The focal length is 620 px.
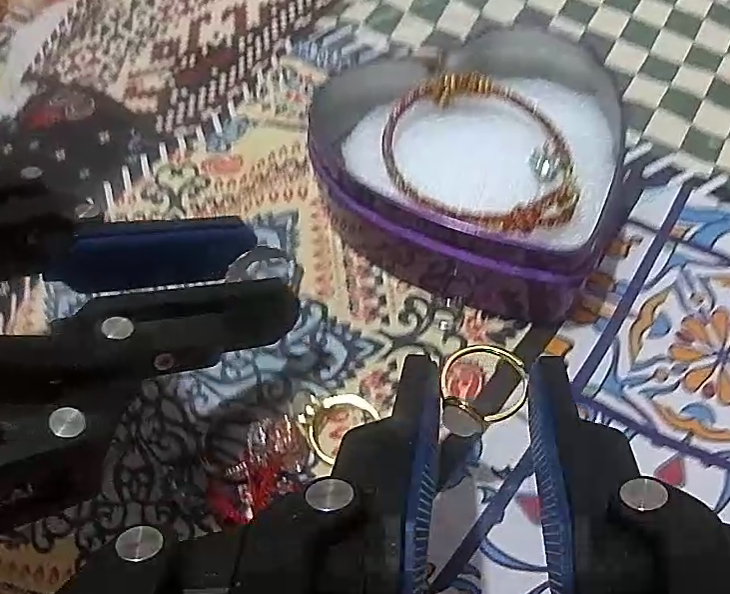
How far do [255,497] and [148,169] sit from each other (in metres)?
0.147

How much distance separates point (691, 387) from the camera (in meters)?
0.152

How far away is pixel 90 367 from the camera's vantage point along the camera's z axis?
0.114 meters

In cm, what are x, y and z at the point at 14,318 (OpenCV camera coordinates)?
(-14.0, 1.2, 21.7)

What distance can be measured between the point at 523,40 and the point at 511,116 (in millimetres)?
33

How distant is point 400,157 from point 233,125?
0.104 meters

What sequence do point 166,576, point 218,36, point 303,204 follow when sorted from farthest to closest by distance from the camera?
1. point 218,36
2. point 303,204
3. point 166,576

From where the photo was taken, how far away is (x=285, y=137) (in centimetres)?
23.7

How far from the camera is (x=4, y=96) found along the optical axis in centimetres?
37.6

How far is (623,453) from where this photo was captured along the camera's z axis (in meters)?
0.089

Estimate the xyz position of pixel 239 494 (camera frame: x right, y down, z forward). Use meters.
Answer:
(-0.034, 0.052, 0.156)

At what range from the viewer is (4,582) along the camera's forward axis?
0.143 metres

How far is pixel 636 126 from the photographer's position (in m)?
0.208

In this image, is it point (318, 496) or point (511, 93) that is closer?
point (318, 496)

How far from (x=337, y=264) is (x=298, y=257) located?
0.013 metres

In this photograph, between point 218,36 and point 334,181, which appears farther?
point 218,36

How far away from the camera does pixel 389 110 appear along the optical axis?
19.7 centimetres

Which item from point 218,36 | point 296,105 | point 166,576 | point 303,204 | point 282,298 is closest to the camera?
point 166,576

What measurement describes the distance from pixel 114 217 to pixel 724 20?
270mm

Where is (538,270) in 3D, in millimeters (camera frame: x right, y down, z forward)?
(45, -7, 156)

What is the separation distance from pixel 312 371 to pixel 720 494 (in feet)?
0.375

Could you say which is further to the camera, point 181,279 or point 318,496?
point 181,279

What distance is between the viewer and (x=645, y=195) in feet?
0.632
